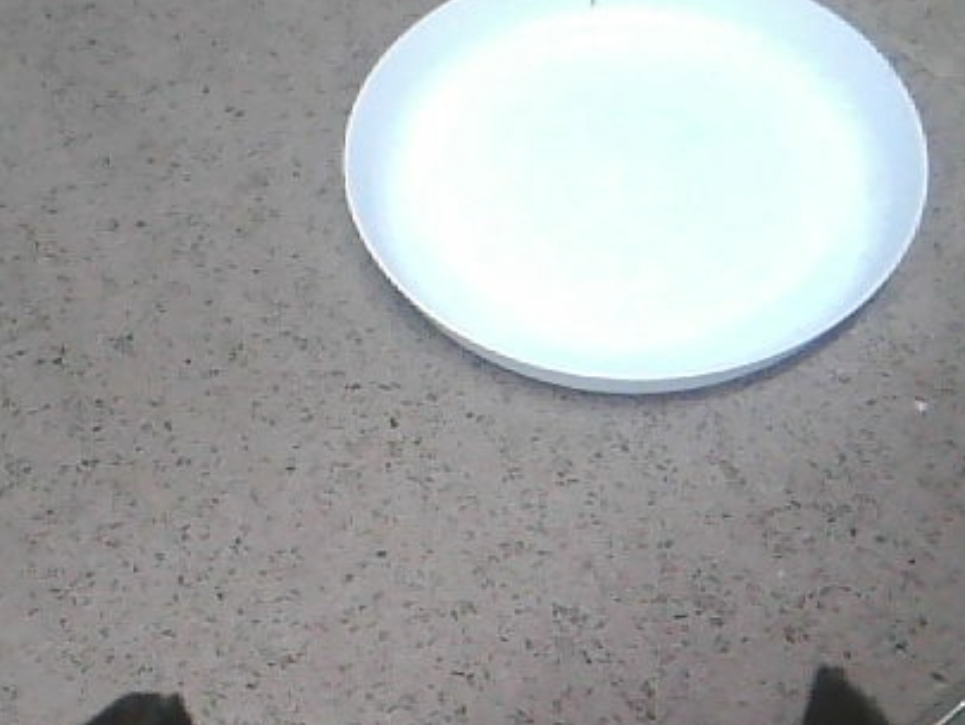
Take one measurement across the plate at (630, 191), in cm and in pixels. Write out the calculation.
True span ≈ 17.8 cm
Edges: (349, 194), (923, 194)
Span in pixels = 923 - 349 = 574 px
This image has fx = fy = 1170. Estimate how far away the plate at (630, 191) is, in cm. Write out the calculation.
Distance = focal length * true span / span in pixels = 1170 * 17.8 / 574 = 36.3 cm
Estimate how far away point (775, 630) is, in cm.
31.2
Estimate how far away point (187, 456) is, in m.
0.345
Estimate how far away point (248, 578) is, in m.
0.325
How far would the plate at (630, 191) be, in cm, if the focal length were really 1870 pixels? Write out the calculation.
Distance = focal length * true span / span in pixels = 1870 * 17.8 / 574 = 58.0 cm
